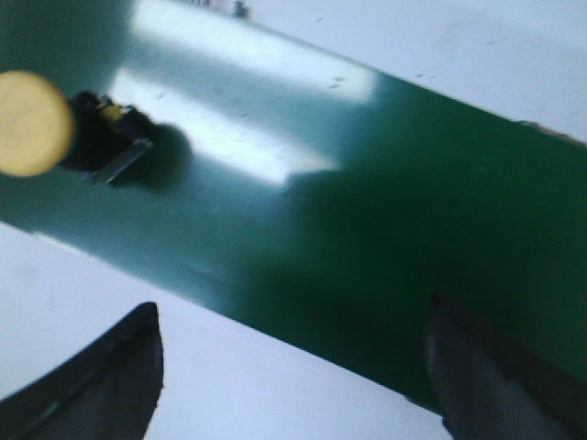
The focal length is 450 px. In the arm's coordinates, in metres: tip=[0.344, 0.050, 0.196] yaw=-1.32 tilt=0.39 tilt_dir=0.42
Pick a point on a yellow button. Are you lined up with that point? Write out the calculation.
Yellow button: pixel (32, 124)
Going straight down, the gripper lands at: (312, 277)
Offset right in the image ≈ -0.095 m
Offset up in the image ≈ 0.066 m
Image right, in the arm's axes = (cos(yaw), sin(yaw)) = (cos(-1.32), sin(-1.32)) = (0.248, -0.969)
Image up, in the arm's axes = (-sin(yaw), cos(yaw)) = (0.969, 0.248)
Move = offset right · image right + offset up · image up = -0.095 · (0.248, -0.969) + 0.066 · (0.969, 0.248) = (0.040, 0.108) m
New position = tip + move = (0.344, 0.050) + (0.040, 0.108) = (0.384, 0.158) m
Distance to move = √(0.040² + 0.108²) = 0.115 m
Lined up (within 0.02 m)? 0.115 ≥ 0.02, so no
